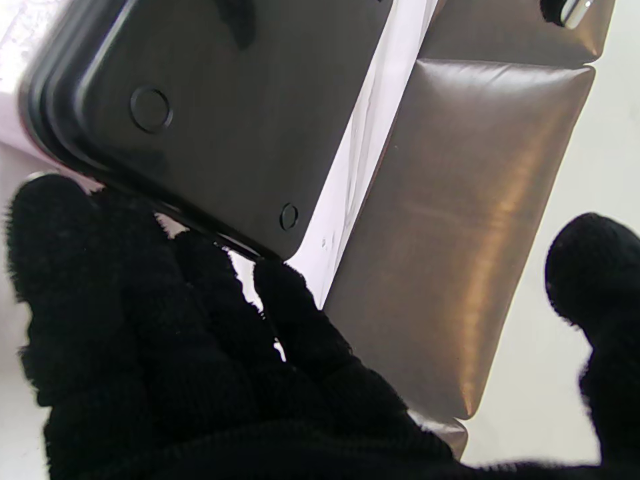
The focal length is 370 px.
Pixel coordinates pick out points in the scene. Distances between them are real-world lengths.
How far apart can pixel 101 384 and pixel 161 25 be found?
3.13 inches

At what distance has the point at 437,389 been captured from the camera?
0.353 metres

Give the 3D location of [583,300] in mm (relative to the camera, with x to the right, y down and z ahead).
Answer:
(48, 11, 70)

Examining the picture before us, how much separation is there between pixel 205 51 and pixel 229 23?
1.3 centimetres

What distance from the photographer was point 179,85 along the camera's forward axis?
9.0 cm

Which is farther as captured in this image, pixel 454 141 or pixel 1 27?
pixel 454 141

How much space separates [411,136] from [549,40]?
0.176 m

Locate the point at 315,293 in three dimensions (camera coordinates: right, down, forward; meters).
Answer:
(-0.006, 0.058, 0.400)

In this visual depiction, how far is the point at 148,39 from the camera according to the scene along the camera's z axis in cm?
8.2

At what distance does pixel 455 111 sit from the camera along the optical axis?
1.429 ft

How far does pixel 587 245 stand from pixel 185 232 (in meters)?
0.093

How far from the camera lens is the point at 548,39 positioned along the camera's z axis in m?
0.417

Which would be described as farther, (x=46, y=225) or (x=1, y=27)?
(x=1, y=27)

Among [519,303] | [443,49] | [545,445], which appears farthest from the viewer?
[443,49]

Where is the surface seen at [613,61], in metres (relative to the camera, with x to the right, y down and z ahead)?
(0.296, -0.181, 0.381)

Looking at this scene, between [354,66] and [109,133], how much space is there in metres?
0.104

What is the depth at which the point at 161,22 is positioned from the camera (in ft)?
0.277

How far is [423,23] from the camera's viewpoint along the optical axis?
465 millimetres

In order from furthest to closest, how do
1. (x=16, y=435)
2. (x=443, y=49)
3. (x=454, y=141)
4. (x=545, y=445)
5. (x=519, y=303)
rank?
(x=443, y=49)
(x=454, y=141)
(x=519, y=303)
(x=545, y=445)
(x=16, y=435)

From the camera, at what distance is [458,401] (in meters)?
0.342

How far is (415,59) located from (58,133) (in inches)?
19.08

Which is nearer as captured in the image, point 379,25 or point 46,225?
point 46,225

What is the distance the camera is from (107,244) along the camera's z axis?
0.068 m
